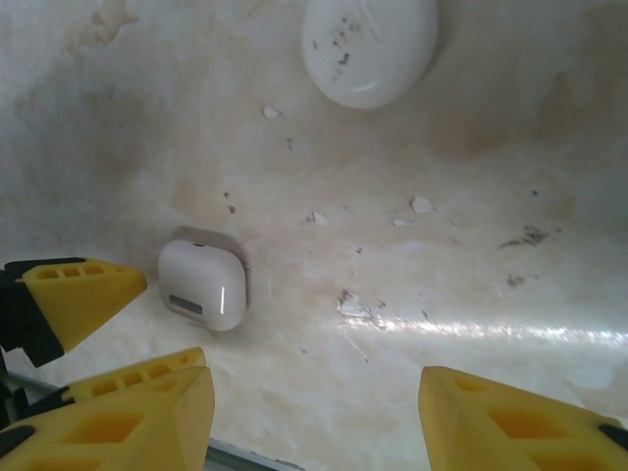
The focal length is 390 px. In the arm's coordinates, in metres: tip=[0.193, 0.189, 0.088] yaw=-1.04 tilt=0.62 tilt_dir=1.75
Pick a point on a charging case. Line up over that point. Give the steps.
Charging case: pixel (201, 277)
Spot straight below the gripper: (423, 286)
Offset right in the picture ~ -0.109 m
Offset up in the picture ~ -0.012 m (as if seen from straight overhead; perspective puts the point's pixel above the landing spot)
Picture right, in the arm's axes = (cos(yaw), sin(yaw)) = (cos(-1.04), sin(-1.04)) = (0.506, -0.862)
Picture up, in the arm's axes = (-sin(yaw), cos(yaw)) = (0.862, 0.506)
Move = offset right * picture right + offset up * picture up = -0.109 * (0.506, -0.862) + (-0.012) * (0.862, 0.506) = (-0.065, 0.088) m
Target = tip + move = (0.193, 0.189) + (-0.065, 0.088) = (0.128, 0.277) m
Length of the move = sqrt((-0.065)**2 + 0.088**2) = 0.109 m
Lined up to begin with (within 0.02 m)? 0.109 >= 0.02, so no
